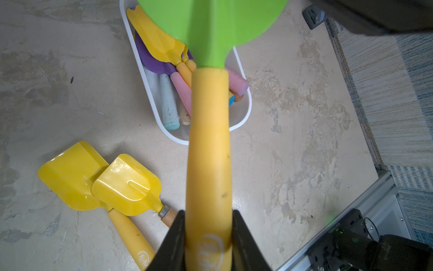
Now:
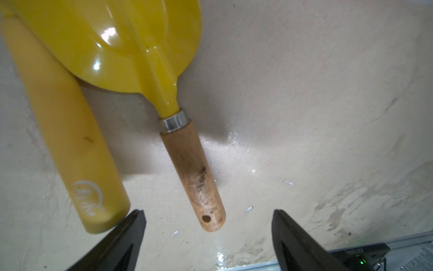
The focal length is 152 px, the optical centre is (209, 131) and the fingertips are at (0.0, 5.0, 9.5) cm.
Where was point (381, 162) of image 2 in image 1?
[276, 167]
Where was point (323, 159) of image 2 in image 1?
[242, 186]
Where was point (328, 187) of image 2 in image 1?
[261, 197]
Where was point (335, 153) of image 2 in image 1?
[246, 179]
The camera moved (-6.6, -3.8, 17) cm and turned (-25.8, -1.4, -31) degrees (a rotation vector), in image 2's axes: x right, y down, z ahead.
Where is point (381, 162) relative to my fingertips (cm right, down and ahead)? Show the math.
In image 1: (276, 167)
Lens distortion: small
Without the rotation = (276, 167) rotated by (25.8, 1.4, 31) degrees = (267, 130)
Parallax in x = 267 - 381 = -114 px
Pixels from centre = 267 - 209 = 58 px
Depth = (focal length * move right - pixels from centre * move ahead) / parallax = (152 * (-6.6) - 58 * 17) / (-114) = (-1003.2 - 986) / (-114) = -1989.2 / (-114) = 17.4 cm
Right of the camera ~ 19.8 cm
Down from the camera ~ 3.3 cm
From the fingertips = (right, down, depth) - fingertips = (19.8, 3.3, 17.4) - (0.0, 5.0, 9.5) = (19.8, -1.7, 7.9) cm
Between the fingers? no
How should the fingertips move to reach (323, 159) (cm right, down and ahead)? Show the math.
In image 1: (242, 186)
Lens distortion: small
Without the rotation = (242, 186) rotated by (25.8, 1.4, 31) degrees = (230, 128)
Parallax in x = 230 - 323 = -93 px
Pixels from centre = 230 - 209 = 21 px
Depth = (focal length * move right - pixels from centre * move ahead) / parallax = (152 * (-6.6) - 21 * 17) / (-93) = (-1003.2 - 357) / (-93) = -1360.2 / (-93) = 14.6 cm
Right of the camera ~ 11.0 cm
Down from the camera ~ 2.5 cm
From the fingertips = (right, down, depth) - fingertips = (11.0, 2.5, 14.6) - (0.0, 5.0, 9.5) = (11.0, -2.5, 5.1) cm
Between the fingers? no
